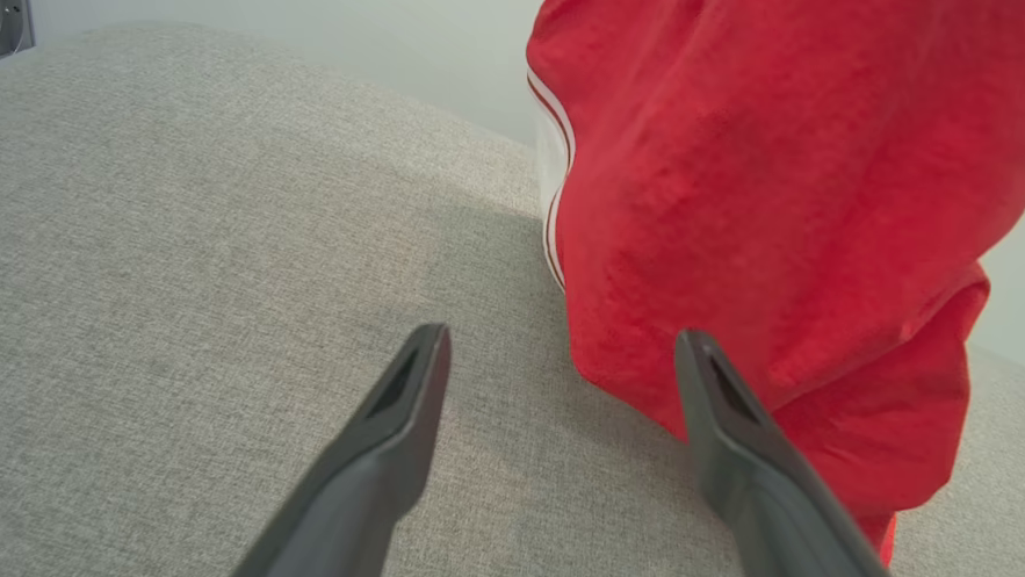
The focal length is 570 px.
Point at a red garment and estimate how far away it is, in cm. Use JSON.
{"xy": [810, 74], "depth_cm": 15.7}
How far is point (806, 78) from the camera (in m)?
0.158
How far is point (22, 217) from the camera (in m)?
0.236
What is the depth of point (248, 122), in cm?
33.7
